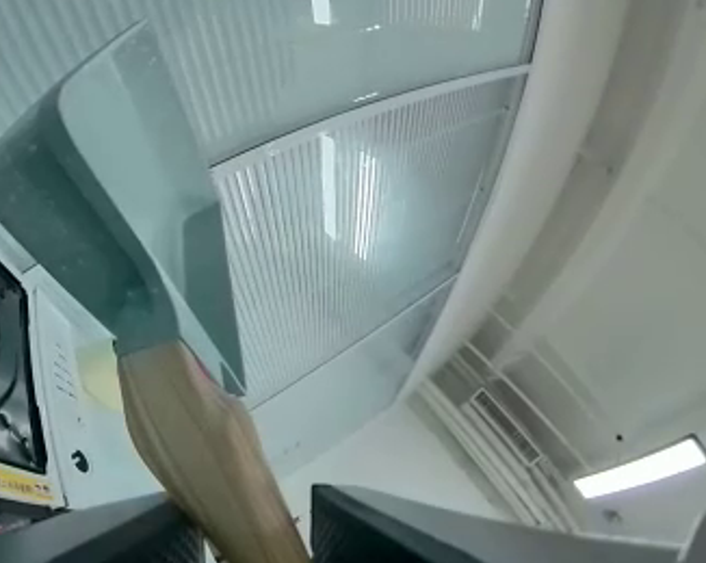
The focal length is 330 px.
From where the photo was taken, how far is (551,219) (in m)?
2.555

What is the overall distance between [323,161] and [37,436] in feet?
2.461

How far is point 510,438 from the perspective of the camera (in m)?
3.096

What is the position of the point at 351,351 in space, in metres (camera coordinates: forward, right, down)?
(1.693, 0.002, 0.363)

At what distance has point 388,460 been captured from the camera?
10.760 ft

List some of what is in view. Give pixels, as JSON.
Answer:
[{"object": "wooden handle", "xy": [200, 444]}]

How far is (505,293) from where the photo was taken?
10.514 ft

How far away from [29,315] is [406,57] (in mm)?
876

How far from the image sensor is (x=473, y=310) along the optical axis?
2.829m

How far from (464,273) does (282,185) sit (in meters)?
1.509

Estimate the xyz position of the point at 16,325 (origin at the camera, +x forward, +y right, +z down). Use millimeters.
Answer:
(189, -292, 30)

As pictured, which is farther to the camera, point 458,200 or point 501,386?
point 501,386

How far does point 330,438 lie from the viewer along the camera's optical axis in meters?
2.864

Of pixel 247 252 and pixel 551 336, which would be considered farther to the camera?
pixel 551 336

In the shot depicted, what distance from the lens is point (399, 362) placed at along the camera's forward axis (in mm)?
2509

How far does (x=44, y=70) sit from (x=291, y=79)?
417 millimetres

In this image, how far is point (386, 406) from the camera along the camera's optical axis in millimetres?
3553

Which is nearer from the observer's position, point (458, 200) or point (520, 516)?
point (458, 200)
